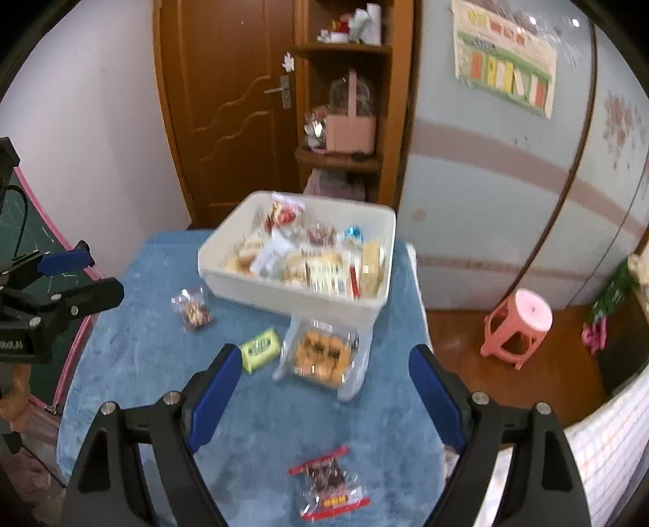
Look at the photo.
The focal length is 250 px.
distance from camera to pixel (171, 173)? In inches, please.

50.7 inches

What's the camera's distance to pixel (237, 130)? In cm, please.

117.5 centimeters

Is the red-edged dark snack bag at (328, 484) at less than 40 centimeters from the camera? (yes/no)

Yes

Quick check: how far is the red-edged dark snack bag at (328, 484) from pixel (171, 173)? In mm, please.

1743 millimeters

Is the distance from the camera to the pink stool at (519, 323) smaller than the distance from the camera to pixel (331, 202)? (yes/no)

No

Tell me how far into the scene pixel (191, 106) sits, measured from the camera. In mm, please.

1034 millimeters

